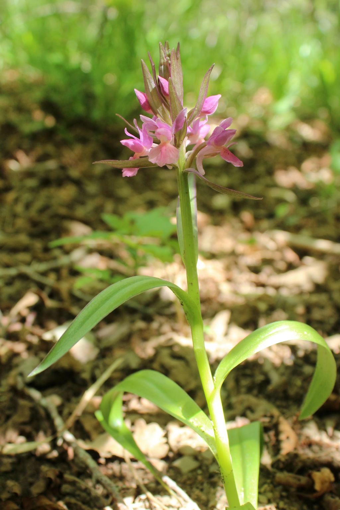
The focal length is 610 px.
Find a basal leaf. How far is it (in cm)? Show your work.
Pixel: (107, 306)
Edge pixels: (31, 372), (173, 283)
Size in the image = sqrt((173 - 31)**2 + (372 - 283)**2) = 168 px
True size ~ 6.5 cm
Depth = focal length * true size / size in the image = 610 * 6.5 / 168 = 23.6 cm
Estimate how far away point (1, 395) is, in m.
0.34
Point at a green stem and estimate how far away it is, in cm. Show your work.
Pixel: (199, 339)
Edge pixels: (181, 148), (230, 505)
Size in the image = sqrt((230 - 181)**2 + (505 - 148)**2) = 360 px
True size ~ 15.3 cm
Depth = focal length * true size / size in the image = 610 * 15.3 / 360 = 25.9 cm
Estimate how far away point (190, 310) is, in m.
0.26
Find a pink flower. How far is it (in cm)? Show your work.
Pixel: (164, 138)
Edge pixels: (162, 165), (165, 122)
Size in the image = sqrt((165 - 162)**2 + (165 - 122)**2) = 43 px
True size ~ 1.7 cm
Depth = focal length * true size / size in the image = 610 * 1.7 / 43 = 24.1 cm
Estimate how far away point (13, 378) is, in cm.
35.3
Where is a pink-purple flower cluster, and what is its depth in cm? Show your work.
Pixel: (174, 121)
Edge pixels: (160, 42), (183, 168)
Size in the image = sqrt((183 - 160)**2 + (168 - 42)**2) = 128 px
True size ~ 5.3 cm
Depth = focal length * true size / size in the image = 610 * 5.3 / 128 = 25.3 cm
